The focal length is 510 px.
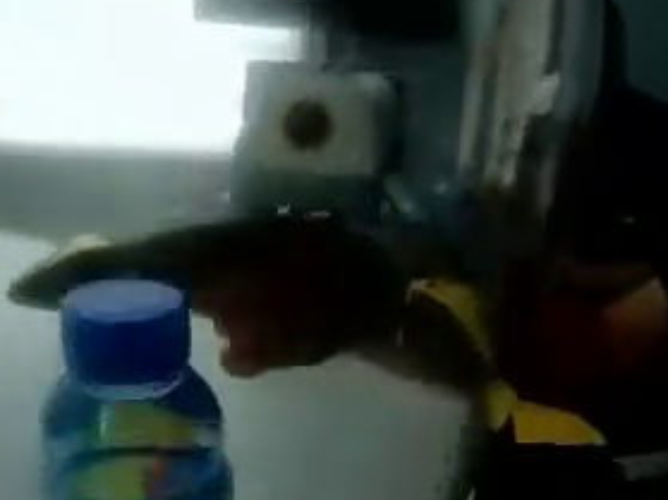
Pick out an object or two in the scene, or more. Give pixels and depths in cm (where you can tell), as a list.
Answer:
- clear glass dome cover (216,3)
- Mizone bottle (132,494): 12.6 cm

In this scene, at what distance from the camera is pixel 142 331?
0.420 feet

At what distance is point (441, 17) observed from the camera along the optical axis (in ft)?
3.279

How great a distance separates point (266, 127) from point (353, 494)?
286 mm

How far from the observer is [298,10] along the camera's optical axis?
0.851 metres

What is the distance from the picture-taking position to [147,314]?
5.14 inches

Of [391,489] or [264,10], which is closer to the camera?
[391,489]

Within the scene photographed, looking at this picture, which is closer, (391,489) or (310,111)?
(310,111)

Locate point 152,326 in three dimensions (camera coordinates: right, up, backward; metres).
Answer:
(-0.048, -0.022, -0.130)

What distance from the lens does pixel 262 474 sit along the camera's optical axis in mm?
380

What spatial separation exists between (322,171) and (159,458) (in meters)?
0.155

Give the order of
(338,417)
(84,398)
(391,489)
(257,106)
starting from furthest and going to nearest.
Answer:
(338,417) > (391,489) > (257,106) > (84,398)

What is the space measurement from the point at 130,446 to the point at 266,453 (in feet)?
1.000

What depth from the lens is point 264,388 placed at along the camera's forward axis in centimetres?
51.2

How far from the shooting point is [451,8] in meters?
1.006

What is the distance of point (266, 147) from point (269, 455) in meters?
0.281

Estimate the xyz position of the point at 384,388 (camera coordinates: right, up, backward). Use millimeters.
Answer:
(59, -148, -531)

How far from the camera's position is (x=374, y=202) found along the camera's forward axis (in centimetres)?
24.3
